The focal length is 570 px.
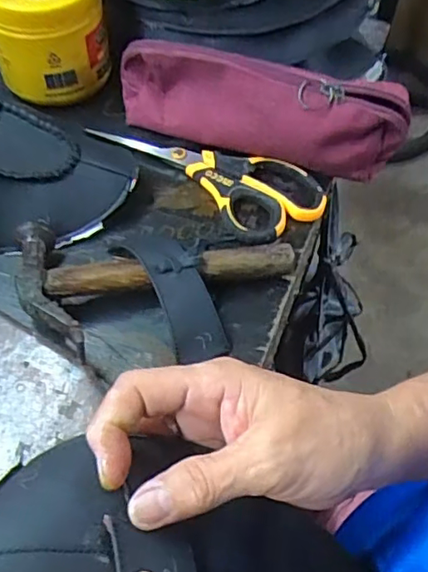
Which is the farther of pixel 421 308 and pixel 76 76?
pixel 421 308

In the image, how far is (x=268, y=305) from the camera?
15.81 inches

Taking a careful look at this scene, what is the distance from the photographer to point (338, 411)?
0.790 ft

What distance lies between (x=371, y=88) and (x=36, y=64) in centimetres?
26.5

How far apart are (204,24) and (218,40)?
1.6 centimetres

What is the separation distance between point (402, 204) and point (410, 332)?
1.054 feet

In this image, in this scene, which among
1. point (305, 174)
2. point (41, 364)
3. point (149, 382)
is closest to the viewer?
point (149, 382)

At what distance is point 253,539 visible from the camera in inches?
10.17

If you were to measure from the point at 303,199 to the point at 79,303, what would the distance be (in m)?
0.192

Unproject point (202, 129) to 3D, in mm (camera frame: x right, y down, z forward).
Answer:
(-9, -126, 476)

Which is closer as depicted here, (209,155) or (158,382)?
(158,382)

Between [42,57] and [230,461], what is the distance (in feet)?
1.260

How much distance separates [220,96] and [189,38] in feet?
0.327

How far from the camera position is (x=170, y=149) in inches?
18.94

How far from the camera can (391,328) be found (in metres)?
1.255

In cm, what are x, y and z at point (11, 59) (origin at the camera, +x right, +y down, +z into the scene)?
(-16.5, -18.3, 48.4)

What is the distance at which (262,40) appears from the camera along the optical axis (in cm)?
49.8

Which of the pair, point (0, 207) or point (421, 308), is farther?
point (421, 308)

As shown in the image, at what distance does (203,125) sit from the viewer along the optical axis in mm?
474

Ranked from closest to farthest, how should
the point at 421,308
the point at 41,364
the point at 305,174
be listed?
the point at 41,364 → the point at 305,174 → the point at 421,308

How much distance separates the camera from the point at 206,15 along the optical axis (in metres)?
0.492

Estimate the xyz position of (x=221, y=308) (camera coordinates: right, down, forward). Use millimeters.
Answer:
(5, 16, 396)

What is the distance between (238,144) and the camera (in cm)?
47.2
